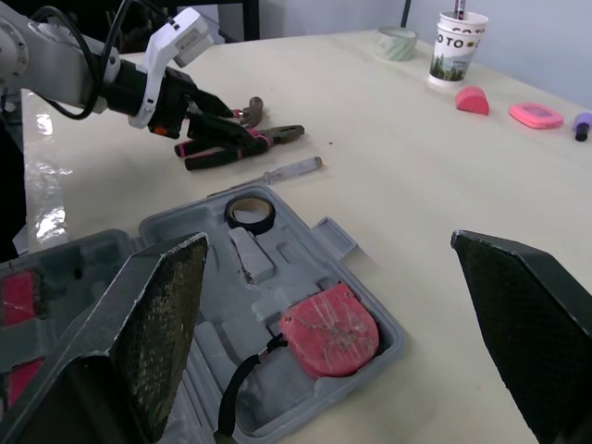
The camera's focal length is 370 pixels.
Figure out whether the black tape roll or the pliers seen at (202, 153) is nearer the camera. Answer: black tape roll
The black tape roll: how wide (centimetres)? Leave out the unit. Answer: 4.6
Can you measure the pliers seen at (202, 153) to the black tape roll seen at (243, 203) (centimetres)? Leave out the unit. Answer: 10.2
